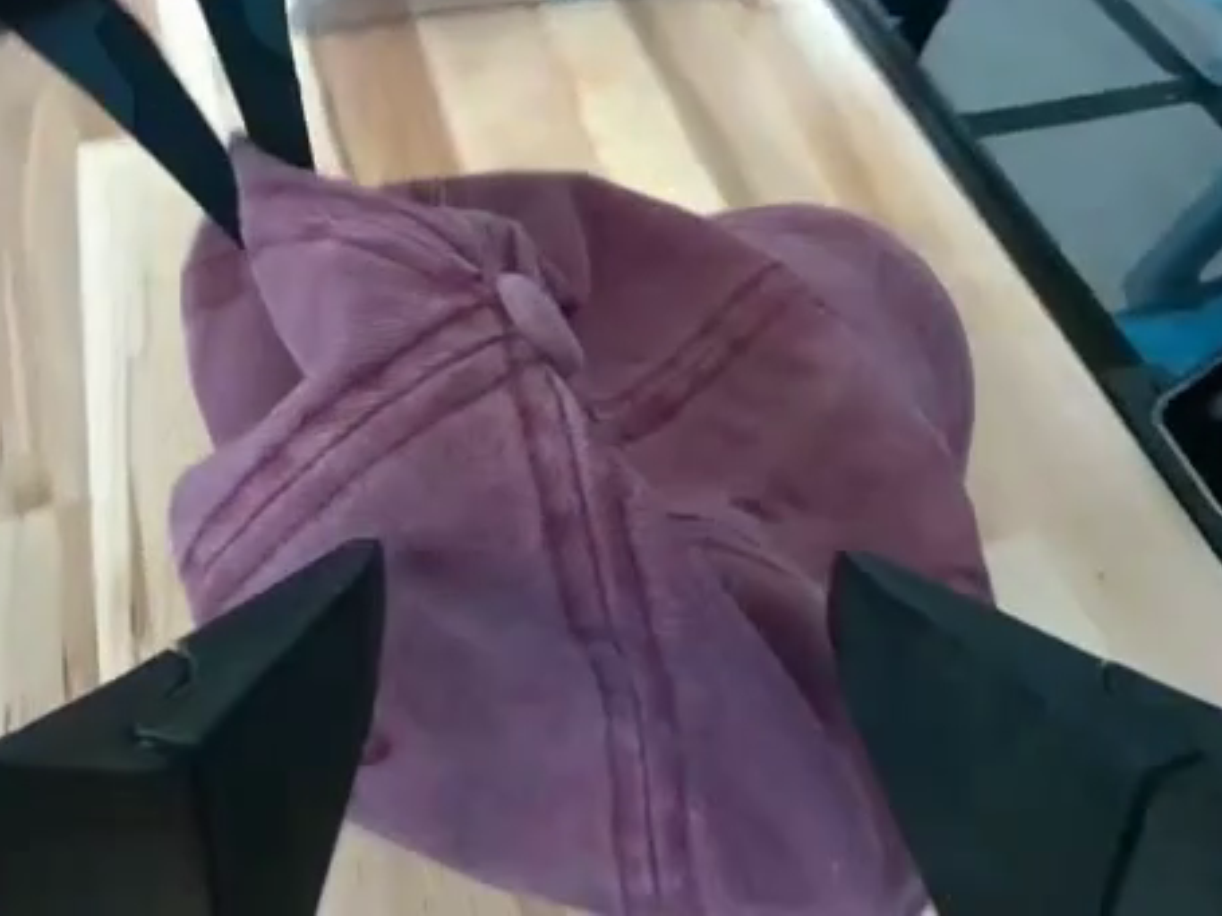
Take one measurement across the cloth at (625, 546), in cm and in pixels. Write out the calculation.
Actual size ~ 14.9 cm
Edge pixels: (175, 507), (982, 578)
Size in pixels = sqrt((982 - 175)**2 + (578 - 507)**2) = 810 px
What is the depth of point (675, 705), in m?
0.125
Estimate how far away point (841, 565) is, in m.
0.104
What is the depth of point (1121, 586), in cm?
25.3
